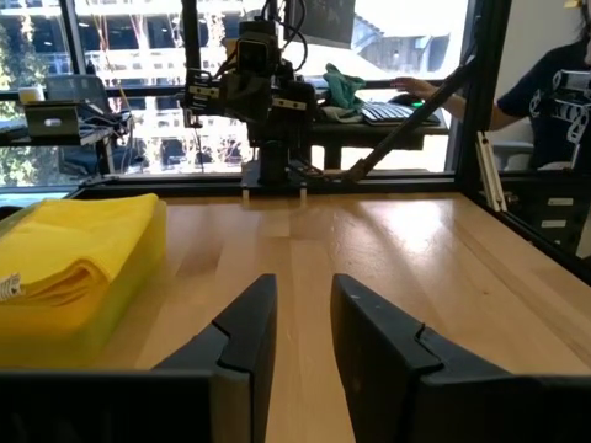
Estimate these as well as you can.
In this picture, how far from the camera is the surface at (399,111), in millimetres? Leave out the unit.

1221

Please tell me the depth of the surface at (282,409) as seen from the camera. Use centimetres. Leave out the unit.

30.0

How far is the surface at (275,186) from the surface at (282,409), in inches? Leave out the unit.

19.8

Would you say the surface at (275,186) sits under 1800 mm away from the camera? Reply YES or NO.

YES.

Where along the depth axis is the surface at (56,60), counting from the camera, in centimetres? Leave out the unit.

307.9

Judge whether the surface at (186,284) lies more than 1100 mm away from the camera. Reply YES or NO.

NO.

